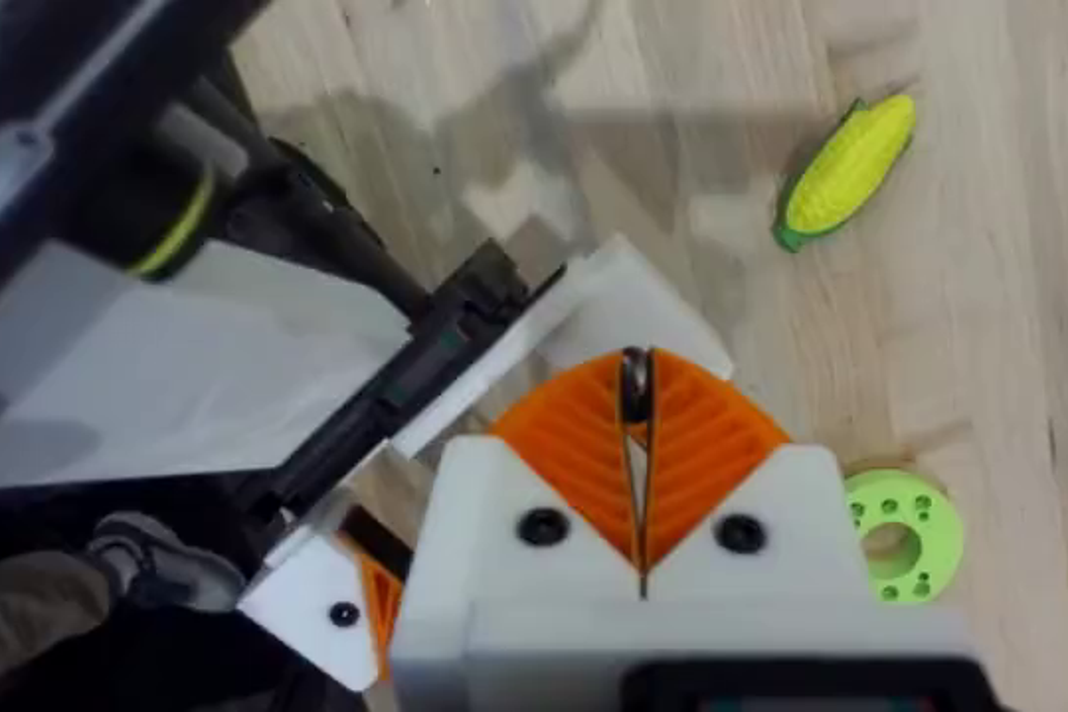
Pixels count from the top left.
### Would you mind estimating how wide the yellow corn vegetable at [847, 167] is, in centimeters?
Approximately 3.5 cm.

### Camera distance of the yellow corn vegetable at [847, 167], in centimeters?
It's about 35.3 cm away.

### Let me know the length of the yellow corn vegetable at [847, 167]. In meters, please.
0.095 m, roughly.

